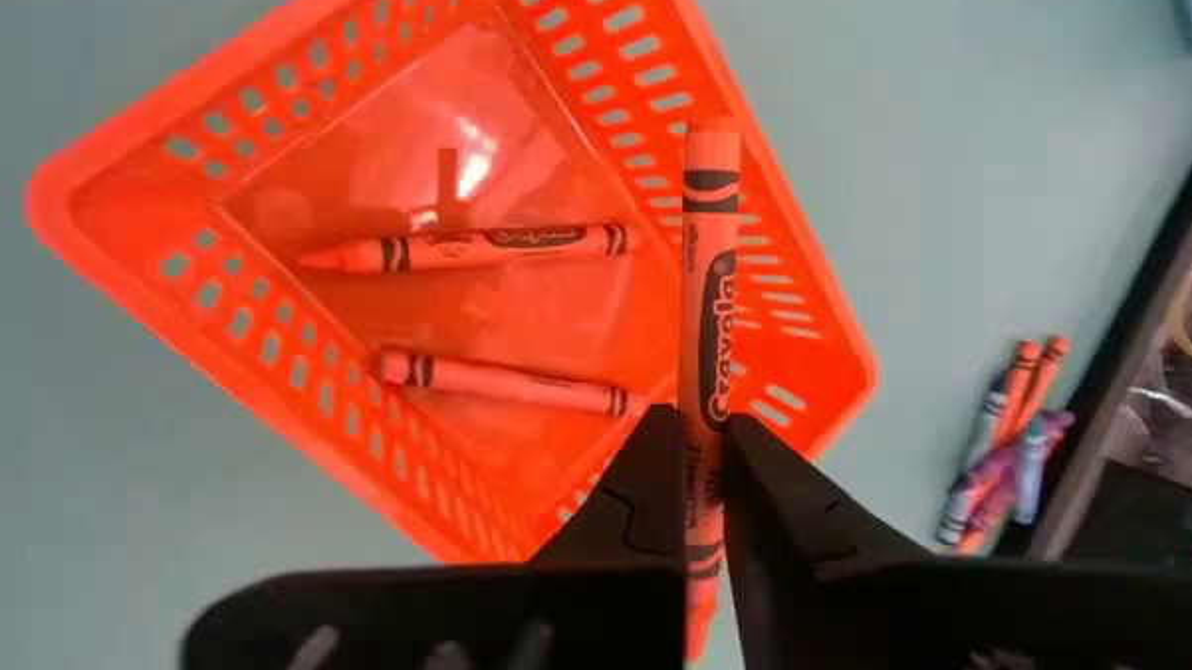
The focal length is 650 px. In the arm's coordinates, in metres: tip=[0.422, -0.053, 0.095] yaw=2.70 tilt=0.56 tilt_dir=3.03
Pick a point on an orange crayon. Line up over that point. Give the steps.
Orange crayon: pixel (707, 292)
Where the gripper would land: (513, 347)
Offset right in the image ≈ -0.003 m
Offset up in the image ≈ 0.026 m
Image right, in the arm's axes = (cos(yaw), sin(yaw)) = (cos(2.70), sin(2.70)) = (-0.904, 0.427)
Image up, in the arm's axes = (-sin(yaw), cos(yaw)) = (-0.427, -0.904)
Move = offset right × image right + offset up × image up = -0.003 × (-0.904, 0.427) + 0.026 × (-0.427, -0.904) = (-0.008, -0.025) m
New position = tip + move = (0.422, -0.053) + (-0.008, -0.025) = (0.414, -0.078) m
Distance to move = √((-0.008)² + (-0.025)²) = 0.026 m
Lined up to begin with (within 0.02 m)? 0.026 ≥ 0.02, so no
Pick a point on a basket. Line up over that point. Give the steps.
Basket: pixel (199, 272)
Where the gripper would land: (513, 347)
Offset right in the image ≈ -0.071 m
Offset up in the image ≈ 0.027 m
Image right, in the arm's axes = (cos(yaw), sin(yaw)) = (cos(2.70), sin(2.70)) = (-0.904, 0.427)
Image up, in the arm's axes = (-sin(yaw), cos(yaw)) = (-0.427, -0.904)
Move = offset right × image right + offset up × image up = -0.071 × (-0.904, 0.427) + 0.027 × (-0.427, -0.904) = (0.053, -0.055) m
New position = tip + move = (0.422, -0.053) + (0.053, -0.055) = (0.475, -0.108) m
Distance to move = √(0.053² + (-0.055)²) = 0.076 m
Lined up to begin with (within 0.02 m)? 0.076 ≥ 0.02, so no
